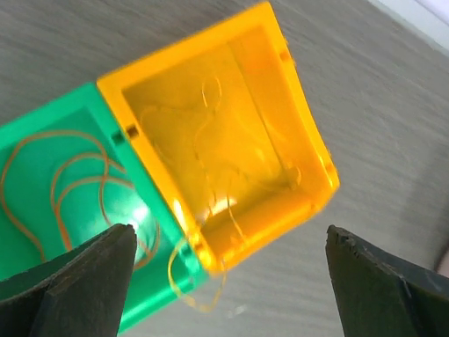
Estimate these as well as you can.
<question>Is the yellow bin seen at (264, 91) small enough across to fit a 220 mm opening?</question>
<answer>Yes.</answer>
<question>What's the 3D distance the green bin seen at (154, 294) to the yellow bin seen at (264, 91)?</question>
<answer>185 mm.</answer>
